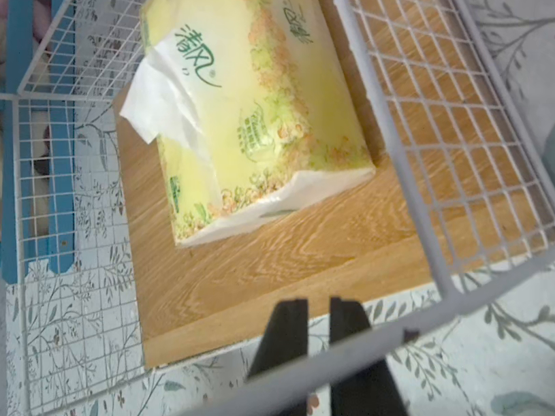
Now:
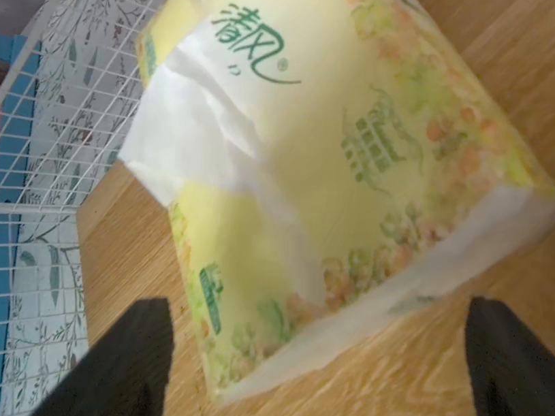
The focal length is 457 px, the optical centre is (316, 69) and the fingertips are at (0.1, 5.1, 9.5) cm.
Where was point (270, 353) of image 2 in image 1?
[200, 227]
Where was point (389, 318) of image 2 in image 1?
[274, 216]
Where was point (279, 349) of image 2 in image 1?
[205, 227]
